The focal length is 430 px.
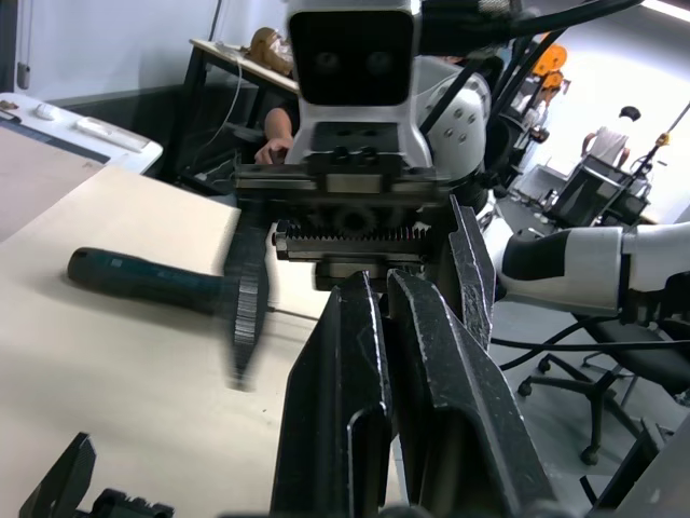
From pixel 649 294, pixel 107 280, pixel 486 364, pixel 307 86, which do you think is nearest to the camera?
pixel 486 364

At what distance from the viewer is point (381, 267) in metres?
0.161

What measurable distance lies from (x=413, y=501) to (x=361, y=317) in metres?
0.030

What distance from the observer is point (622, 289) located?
290mm

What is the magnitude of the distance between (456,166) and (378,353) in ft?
0.695

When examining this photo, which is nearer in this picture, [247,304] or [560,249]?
[247,304]

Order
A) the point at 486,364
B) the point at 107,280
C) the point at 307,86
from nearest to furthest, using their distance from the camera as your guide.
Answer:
the point at 486,364 < the point at 307,86 < the point at 107,280

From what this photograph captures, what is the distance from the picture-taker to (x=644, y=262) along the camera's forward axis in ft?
0.918

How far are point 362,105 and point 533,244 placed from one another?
0.228m

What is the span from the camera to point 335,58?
14.1 centimetres

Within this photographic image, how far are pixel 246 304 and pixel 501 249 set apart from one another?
0.880ft

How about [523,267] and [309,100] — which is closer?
[309,100]

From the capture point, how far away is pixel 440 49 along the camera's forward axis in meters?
0.145

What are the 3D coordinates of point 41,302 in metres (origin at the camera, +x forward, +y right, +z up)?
(0.355, -0.256, -0.037)

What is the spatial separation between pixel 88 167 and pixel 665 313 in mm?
652

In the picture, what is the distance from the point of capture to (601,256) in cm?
29.4

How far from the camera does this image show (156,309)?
40.0cm

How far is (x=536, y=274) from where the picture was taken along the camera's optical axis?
0.321m

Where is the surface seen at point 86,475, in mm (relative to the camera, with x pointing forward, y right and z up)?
(165, -101, -85)

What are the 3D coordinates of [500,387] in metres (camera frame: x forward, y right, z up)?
(0.063, 0.023, -0.019)

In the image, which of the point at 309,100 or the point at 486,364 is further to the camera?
the point at 309,100

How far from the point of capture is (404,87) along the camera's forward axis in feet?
0.486

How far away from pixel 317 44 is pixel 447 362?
0.115 m
